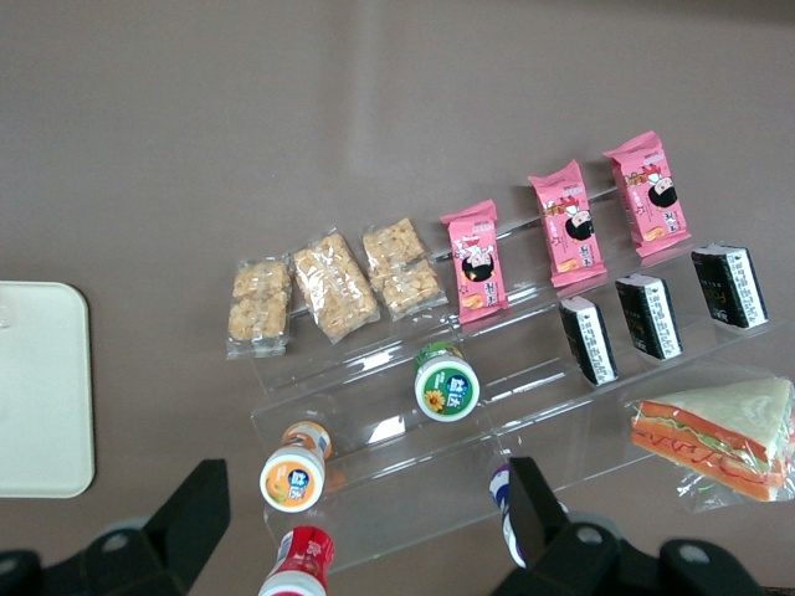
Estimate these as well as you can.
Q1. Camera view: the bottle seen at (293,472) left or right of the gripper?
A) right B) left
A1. B

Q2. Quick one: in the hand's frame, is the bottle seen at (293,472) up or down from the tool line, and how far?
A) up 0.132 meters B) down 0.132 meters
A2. B

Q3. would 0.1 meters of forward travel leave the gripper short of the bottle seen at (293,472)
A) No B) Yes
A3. B

